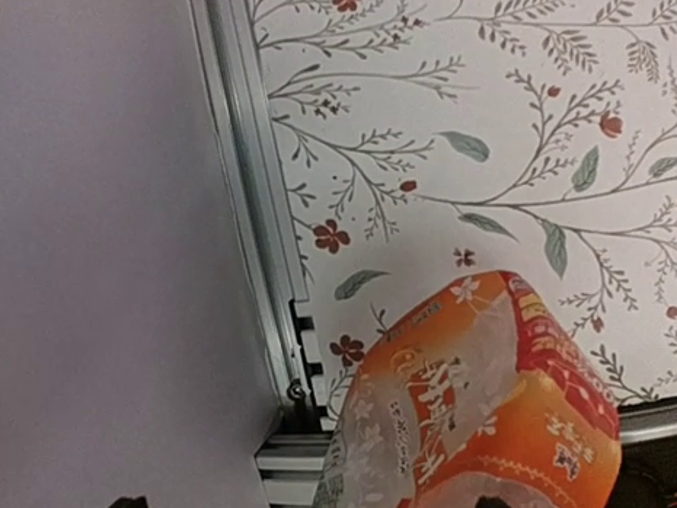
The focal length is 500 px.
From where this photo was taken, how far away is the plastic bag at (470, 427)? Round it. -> 12 centimeters.
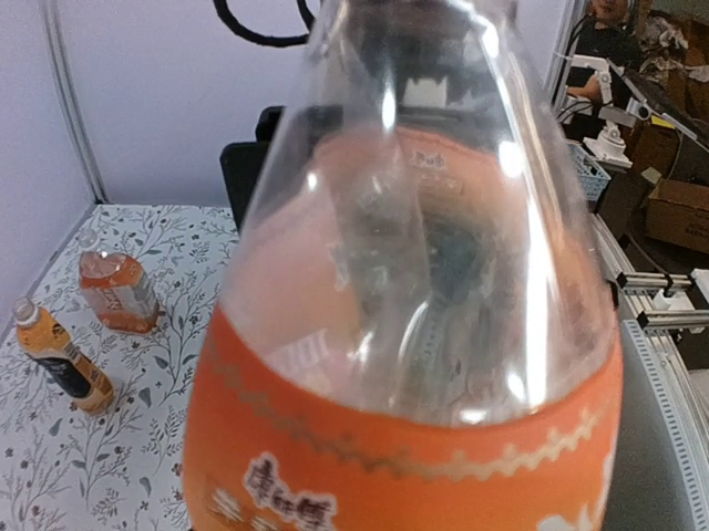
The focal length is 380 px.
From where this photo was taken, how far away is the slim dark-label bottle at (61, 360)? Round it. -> 34 centimeters.
